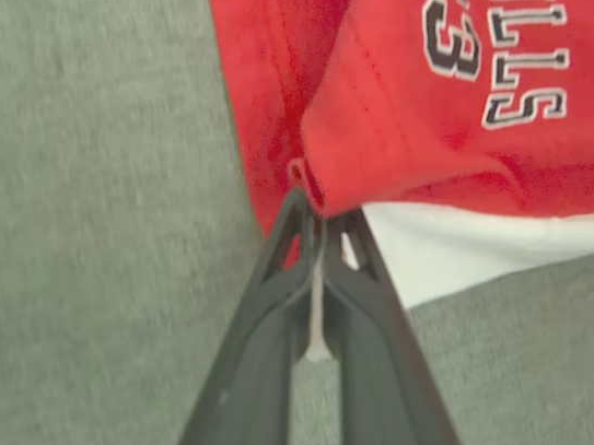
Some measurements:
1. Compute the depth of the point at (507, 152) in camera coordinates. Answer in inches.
5.2 inches
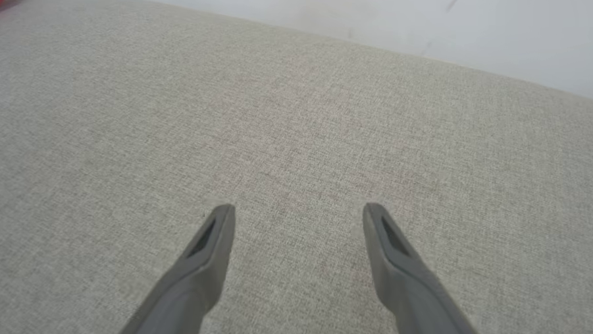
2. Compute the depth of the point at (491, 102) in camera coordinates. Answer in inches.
8.7 inches
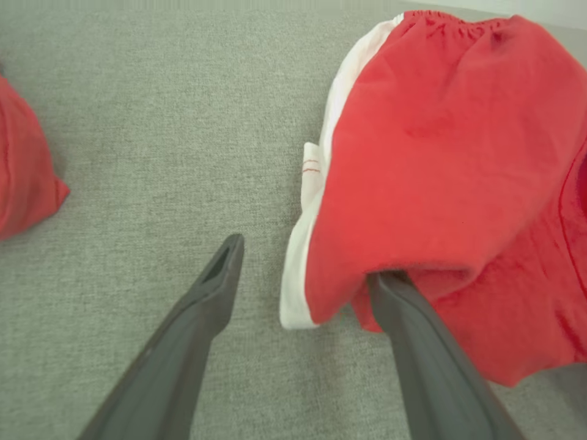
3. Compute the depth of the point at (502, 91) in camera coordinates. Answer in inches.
5.3 inches
